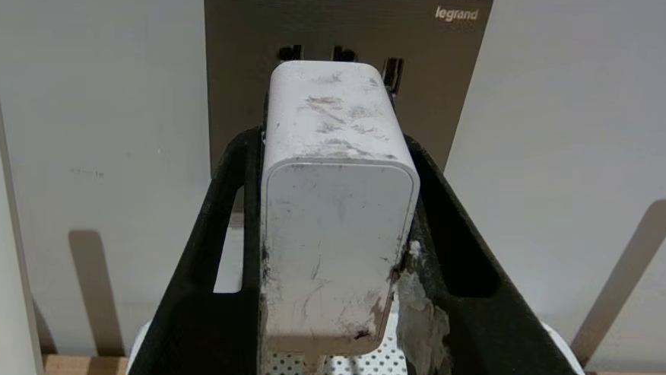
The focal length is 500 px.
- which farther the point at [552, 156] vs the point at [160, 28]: The point at [552, 156].
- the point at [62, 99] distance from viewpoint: 0.167 metres.
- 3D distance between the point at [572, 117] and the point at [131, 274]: 0.193 metres.
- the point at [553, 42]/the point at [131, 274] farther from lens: The point at [131, 274].
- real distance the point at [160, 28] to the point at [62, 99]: 0.047 metres.
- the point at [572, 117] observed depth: 0.188 metres.
